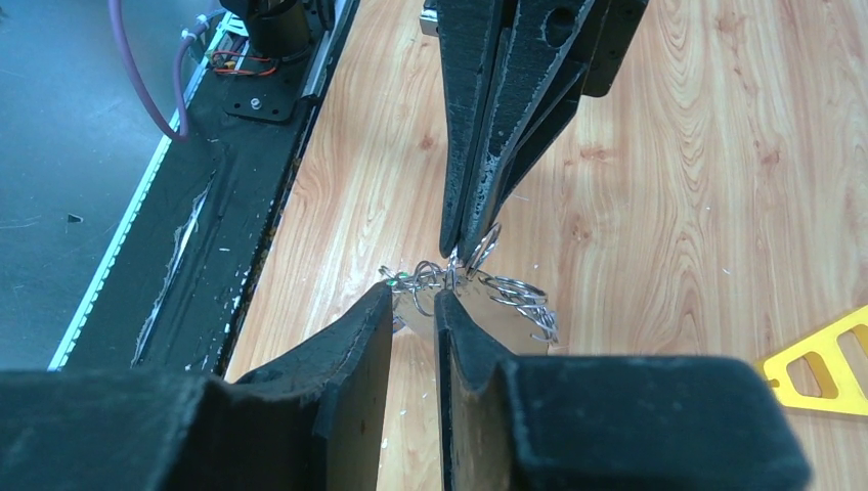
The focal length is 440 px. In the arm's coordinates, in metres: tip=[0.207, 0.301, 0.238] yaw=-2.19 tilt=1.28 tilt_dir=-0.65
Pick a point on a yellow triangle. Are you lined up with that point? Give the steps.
Yellow triangle: pixel (841, 398)
Spot straight below the gripper: (403, 375)
Gap right in the picture ~ 0.344 m
Gap up in the picture ~ -0.020 m
Picture right, in the arm's axes = (cos(yaw), sin(yaw)) = (cos(-2.19), sin(-2.19)) = (-0.580, -0.814)
Picture up, in the arm's axes = (-sin(yaw), cos(yaw)) = (0.814, -0.580)
Move = gap right * picture right + gap up * picture up = 0.344 * (-0.580, -0.814) + (-0.020) * (0.814, -0.580) = (-0.216, -0.268) m
Goal = tip + move = (0.207, 0.301) + (-0.216, -0.268) = (-0.009, 0.033) m
Length of the move = sqrt((-0.216)**2 + (-0.268)**2) = 0.344 m
Lined up (within 0.02 m)? 0.344 >= 0.02, so no
